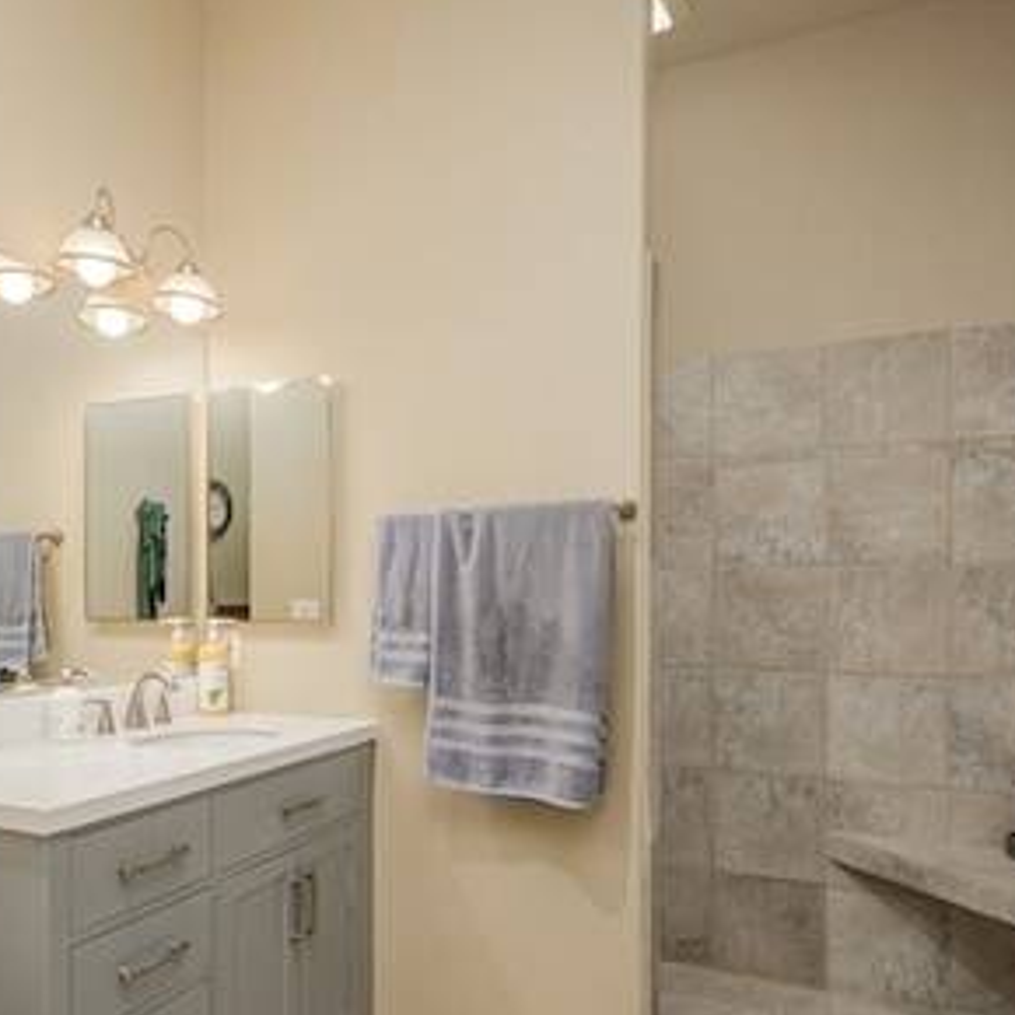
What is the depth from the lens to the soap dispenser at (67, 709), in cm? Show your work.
Edge pixels: (67, 667), (67, 743)
Physical size parallel to the image plane ≈ 16.8 cm
Size in the image = 743 − 667 = 76 px
Focal length ≈ 890 px
Distance = focal length × physical size ÷ size in the image = 890 × 16.8 ÷ 76 = 196.7 cm
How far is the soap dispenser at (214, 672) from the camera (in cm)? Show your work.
Edge pixels: (216, 617), (214, 716)
Physical size parallel to the image plane ≈ 26.2 cm
Size in the image = √((216 − 214)² + (716 − 617)²) = 99 px
Distance = focal length × physical size ÷ size in the image = 890 × 26.2 ÷ 99 = 235.5 cm
